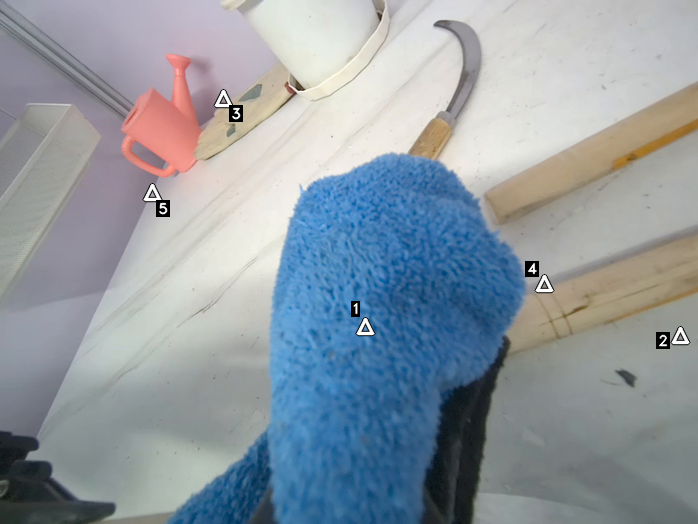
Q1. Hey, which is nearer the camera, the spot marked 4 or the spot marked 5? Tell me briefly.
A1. The spot marked 4 is in front.

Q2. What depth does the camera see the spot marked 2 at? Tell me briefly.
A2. About 0.135 metres from the camera.

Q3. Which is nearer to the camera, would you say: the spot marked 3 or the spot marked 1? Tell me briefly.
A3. the spot marked 1

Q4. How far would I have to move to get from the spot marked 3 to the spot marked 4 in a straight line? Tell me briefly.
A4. Around 0.706 metres, point to point.

